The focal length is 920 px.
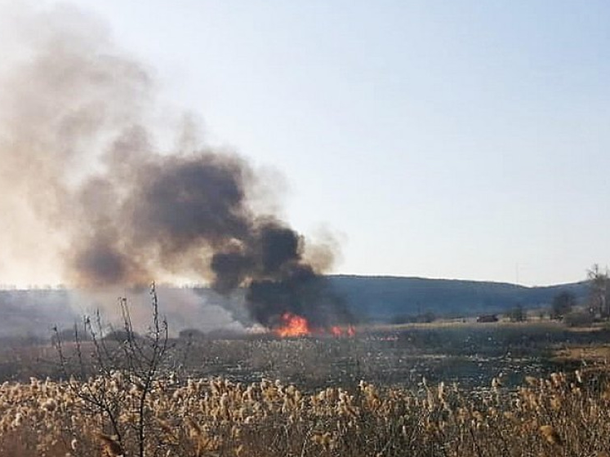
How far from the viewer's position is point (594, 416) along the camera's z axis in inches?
257

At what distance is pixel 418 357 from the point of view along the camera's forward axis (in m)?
30.8

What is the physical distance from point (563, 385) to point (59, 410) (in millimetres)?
5549

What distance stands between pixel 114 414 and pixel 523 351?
2997 cm

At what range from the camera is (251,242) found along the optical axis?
56.5 meters

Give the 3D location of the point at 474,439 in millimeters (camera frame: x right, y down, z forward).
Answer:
(997, 1246, 5380)

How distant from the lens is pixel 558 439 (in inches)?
166

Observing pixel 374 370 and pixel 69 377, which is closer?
pixel 69 377

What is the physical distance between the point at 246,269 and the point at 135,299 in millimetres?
9177

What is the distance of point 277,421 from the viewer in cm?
827

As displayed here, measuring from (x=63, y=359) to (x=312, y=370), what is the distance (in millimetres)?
17389

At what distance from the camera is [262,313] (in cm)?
5734

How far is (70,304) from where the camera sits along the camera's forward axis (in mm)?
72683

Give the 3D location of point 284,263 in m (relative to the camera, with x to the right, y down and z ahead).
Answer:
(-1.27, 2.23, 57.47)

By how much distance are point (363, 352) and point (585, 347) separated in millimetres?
10496

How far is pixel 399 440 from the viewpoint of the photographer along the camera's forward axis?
6488 mm

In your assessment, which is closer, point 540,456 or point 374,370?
point 540,456

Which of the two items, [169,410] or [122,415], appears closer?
[122,415]

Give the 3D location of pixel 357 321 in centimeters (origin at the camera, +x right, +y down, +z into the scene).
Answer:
(347, 622, 6085)

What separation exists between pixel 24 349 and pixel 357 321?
28.1 m

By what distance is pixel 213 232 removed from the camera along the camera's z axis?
180ft

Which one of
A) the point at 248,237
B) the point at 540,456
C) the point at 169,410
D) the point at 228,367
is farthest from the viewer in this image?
the point at 248,237

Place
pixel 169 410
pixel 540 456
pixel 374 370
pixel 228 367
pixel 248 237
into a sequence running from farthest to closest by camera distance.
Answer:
pixel 248 237 → pixel 228 367 → pixel 374 370 → pixel 169 410 → pixel 540 456
